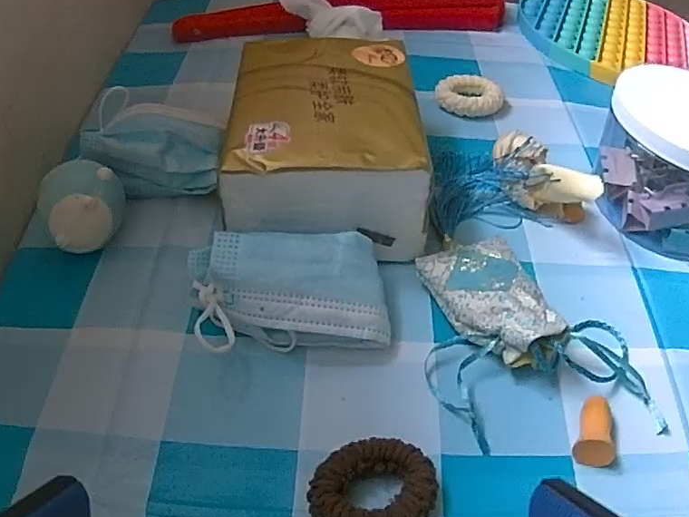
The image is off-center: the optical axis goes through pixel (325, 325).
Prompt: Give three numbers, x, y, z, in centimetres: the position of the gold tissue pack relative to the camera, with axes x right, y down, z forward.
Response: (0.5, -8.2, 29.9)

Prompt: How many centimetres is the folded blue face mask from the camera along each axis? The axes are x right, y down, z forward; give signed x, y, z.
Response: (-0.7, -1.5, 28.7)

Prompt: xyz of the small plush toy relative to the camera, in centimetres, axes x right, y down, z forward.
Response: (-11.2, -5.6, 31.4)

